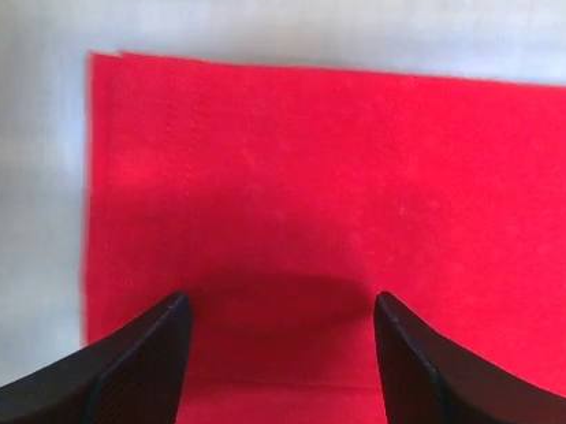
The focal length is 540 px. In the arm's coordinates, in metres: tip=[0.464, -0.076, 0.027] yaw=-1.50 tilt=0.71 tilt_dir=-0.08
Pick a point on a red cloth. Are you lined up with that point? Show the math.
Red cloth: pixel (554, 223)
Where the gripper would land if it went straight down: (277, 299)
Error right in the image: about 0.084 m
Error up in the image: about 0.020 m
Image right, in the arm's axes = (cos(yaw), sin(yaw)) = (cos(-1.50), sin(-1.50)) = (0.071, -0.997)
Image up, in the arm's axes = (-sin(yaw), cos(yaw)) = (0.997, 0.071)
Move = error right * image right + error up * image up = 0.084 * (0.071, -0.997) + 0.020 * (0.997, 0.071) = (0.026, -0.082) m
Target = tip + move = (0.464, -0.076) + (0.026, -0.082) = (0.490, -0.158) m
Length of the move = sqrt(0.026^2 + (-0.082)^2) = 0.086 m
Lined up (within 0.02 m)? 0.086 >= 0.02, so no
